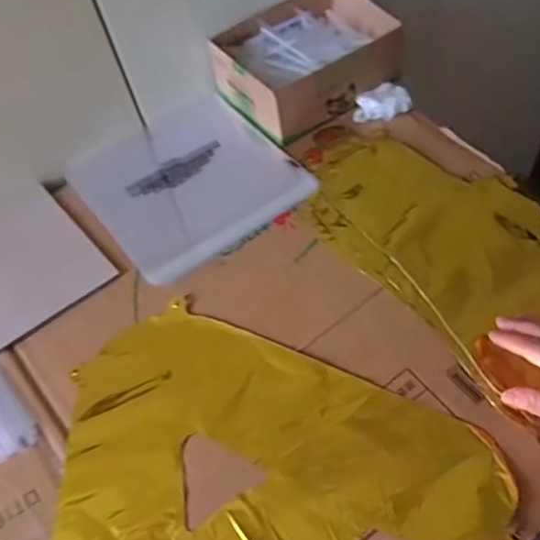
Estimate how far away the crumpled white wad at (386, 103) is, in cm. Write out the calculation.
Opposite edges: (353, 120), (409, 94)
Real size ~ 7.1 cm
Size in pixels = sqrt((409 - 353)**2 + (120 - 94)**2) = 62 px
Focal length ~ 570 px
Distance from the camera = focal length * real size / size in pixels = 570 * 7.1 / 62 = 65.3 cm
